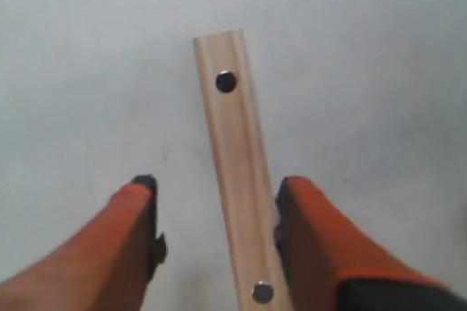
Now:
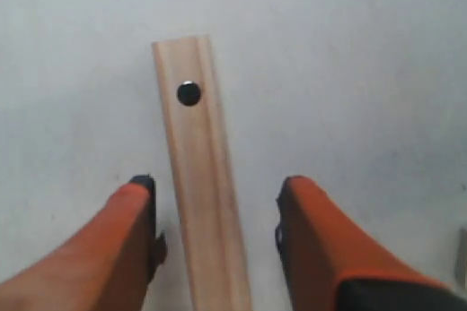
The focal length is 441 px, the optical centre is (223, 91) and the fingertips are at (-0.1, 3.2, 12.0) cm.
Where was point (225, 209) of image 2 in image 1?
[259, 185]
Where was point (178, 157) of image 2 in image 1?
[217, 138]
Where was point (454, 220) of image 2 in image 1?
out of view
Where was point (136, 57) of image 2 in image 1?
[179, 51]
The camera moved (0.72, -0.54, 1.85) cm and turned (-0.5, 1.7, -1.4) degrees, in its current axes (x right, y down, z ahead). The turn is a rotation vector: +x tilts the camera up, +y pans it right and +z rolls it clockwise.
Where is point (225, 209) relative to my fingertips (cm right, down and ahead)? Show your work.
In image 1: (259, 185)
Lens distortion: small
Corrected for the turn = (259, 185) rotated by (0.5, -1.7, 1.4) degrees = (244, 181)
Parallax in y = 181 - 209 = -28 px
Pixels from centre = 181 - 91 = 90 px
Depth = (focal length * move down - pixels from centre * move ahead) / parallax = (441 * (-0.54) - 90 * 1.85) / (-28) = (-238.14 - 166.5) / (-28) = -404.64 / (-28) = 14.5 cm
Right of the camera = (x - centre x) * depth / focal length = (225 - 223) * 14.5 / 441 = 0.1 cm
Down from the camera = (y - centre y) * depth / focal length = (209 - 91) * 14.5 / 441 = 3.9 cm
Offset = (right, down, depth) - fingertips = (0.1, 3.9, 14.5) - (-0.1, 3.2, 12.0) = (0.2, 0.7, 2.5) cm
Between the fingers? no
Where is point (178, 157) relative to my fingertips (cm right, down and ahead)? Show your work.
In image 1: (217, 138)
Lens distortion: small
Corrected for the turn = (217, 138) rotated by (0.5, -1.7, 1.4) degrees = (203, 134)
Parallax in x = 203 - 178 = 25 px
Pixels from centre = 203 - 223 = -20 px
Depth = (focal length * move right - pixels from centre * move ahead) / parallax = (441 * 0.72 - (-20) * 1.85) / 25 = (317.52 - (-37)) / 25 = 354.52 / 25 = 14.2 cm
Right of the camera = (x - centre x) * depth / focal length = (178 - 223) * 14.2 / 441 = -1.4 cm
Down from the camera = (y - centre y) * depth / focal length = (157 - 91) * 14.2 / 441 = 2.1 cm
Offset = (right, down, depth) - fingertips = (-1.4, 2.1, 14.2) - (-0.1, 3.2, 12.0) = (-1.3, -1.1, 2.2) cm
Between the fingers? no
